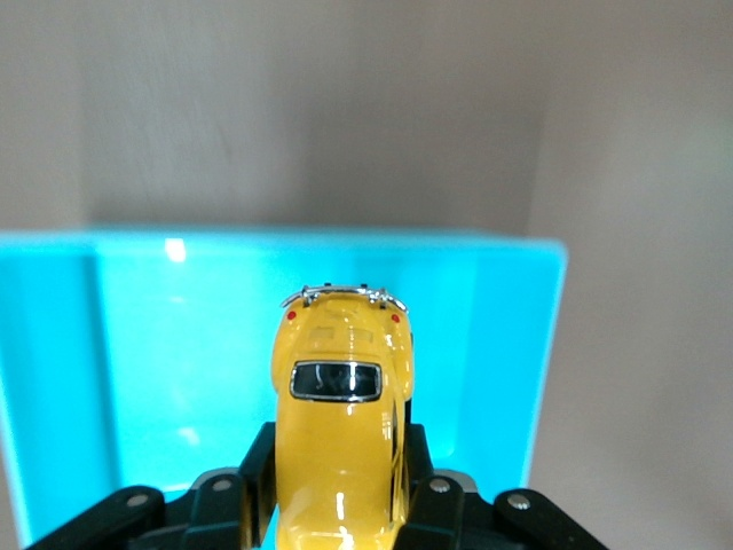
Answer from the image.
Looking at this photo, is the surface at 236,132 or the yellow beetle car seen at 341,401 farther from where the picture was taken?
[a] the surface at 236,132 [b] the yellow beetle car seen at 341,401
a
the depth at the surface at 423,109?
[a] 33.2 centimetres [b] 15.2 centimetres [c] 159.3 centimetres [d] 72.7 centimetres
a
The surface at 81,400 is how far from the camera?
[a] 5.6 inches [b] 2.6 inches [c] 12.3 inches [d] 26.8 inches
c
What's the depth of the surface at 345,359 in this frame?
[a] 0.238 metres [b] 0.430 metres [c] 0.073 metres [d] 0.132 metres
d
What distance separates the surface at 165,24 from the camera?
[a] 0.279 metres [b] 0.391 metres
a
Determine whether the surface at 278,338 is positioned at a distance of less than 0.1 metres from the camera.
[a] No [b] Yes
a
